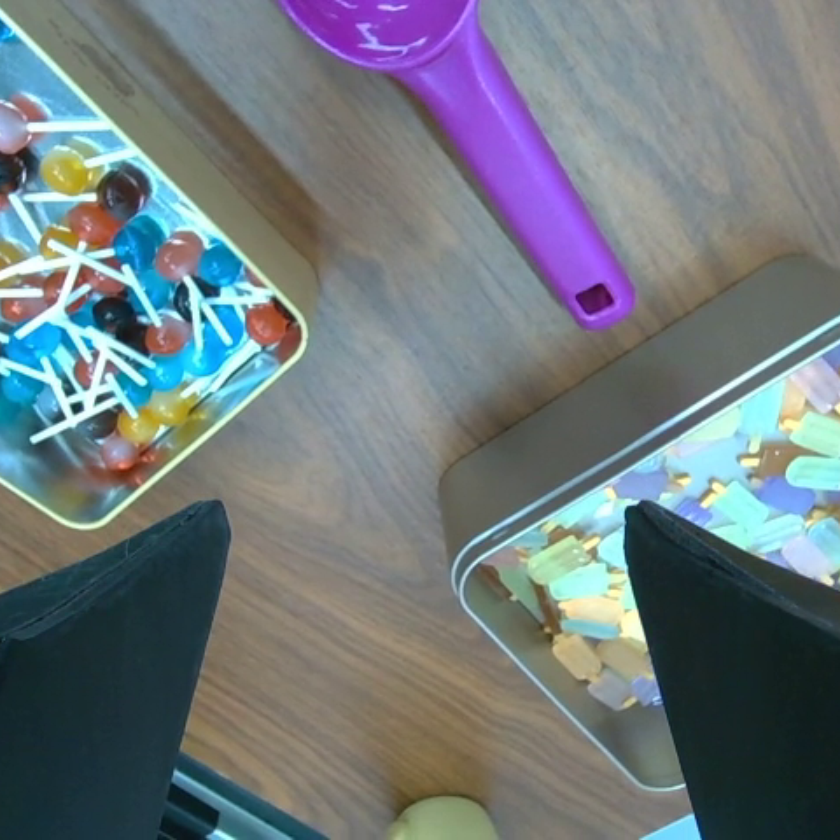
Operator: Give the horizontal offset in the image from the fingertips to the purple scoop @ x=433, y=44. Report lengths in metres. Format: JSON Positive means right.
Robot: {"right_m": 0.002}
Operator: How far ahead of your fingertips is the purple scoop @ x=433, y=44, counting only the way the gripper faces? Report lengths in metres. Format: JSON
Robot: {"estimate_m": 0.108}
